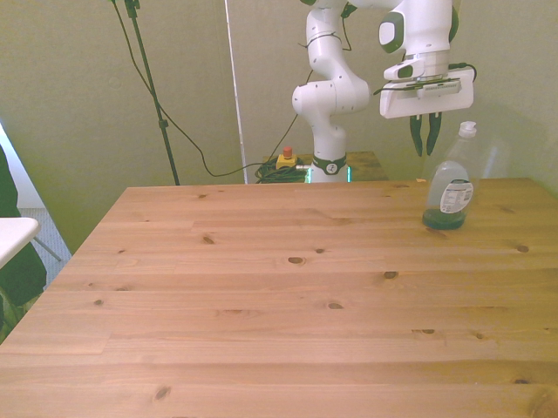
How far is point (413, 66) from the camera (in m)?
0.70
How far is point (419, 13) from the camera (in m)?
0.67
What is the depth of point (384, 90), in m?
0.74
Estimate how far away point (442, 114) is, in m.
0.76
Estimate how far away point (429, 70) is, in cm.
69.6
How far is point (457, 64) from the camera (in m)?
0.73
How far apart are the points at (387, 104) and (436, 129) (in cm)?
13.3
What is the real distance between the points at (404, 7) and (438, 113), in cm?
23.1
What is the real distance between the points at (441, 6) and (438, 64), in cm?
10.3
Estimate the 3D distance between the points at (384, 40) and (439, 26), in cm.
12.7
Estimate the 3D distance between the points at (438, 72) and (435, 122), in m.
0.11
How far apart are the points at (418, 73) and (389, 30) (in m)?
0.12
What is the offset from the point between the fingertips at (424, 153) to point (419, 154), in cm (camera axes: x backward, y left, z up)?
1.0, 1.5, -0.4
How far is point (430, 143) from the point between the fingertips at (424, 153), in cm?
2.8
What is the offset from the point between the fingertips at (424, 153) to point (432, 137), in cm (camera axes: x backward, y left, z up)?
2.6, -0.7, 3.4
